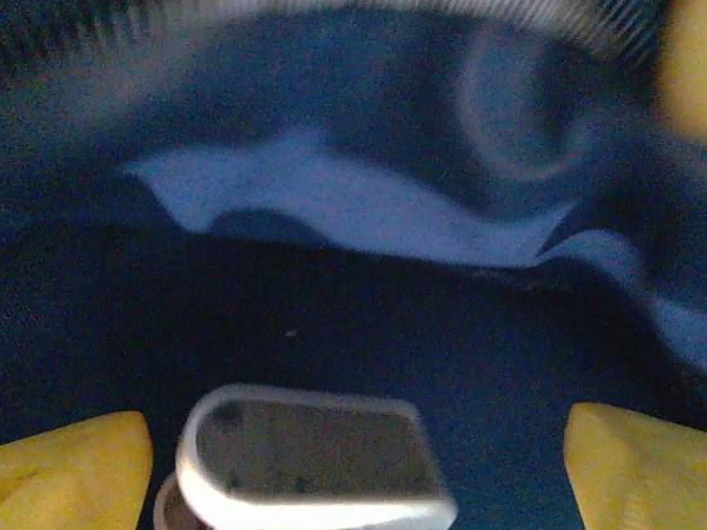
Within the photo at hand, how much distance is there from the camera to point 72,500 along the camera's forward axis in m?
0.071

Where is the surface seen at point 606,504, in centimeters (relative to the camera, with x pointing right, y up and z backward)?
(4.2, -4.0, -8.2)

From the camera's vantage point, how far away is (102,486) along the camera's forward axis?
0.079m

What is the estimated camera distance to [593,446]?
0.085m

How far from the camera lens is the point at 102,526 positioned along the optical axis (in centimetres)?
7.9

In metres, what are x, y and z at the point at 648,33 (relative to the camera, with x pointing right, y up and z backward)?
(0.032, 0.026, -0.053)

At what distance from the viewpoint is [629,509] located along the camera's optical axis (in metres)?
0.075

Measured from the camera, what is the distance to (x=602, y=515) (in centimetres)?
8.3

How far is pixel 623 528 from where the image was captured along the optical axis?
7.7 cm

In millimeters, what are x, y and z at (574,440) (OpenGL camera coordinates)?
(41, -33, -92)

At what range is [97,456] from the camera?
78 mm

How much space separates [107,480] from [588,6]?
97mm

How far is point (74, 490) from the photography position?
7.2cm
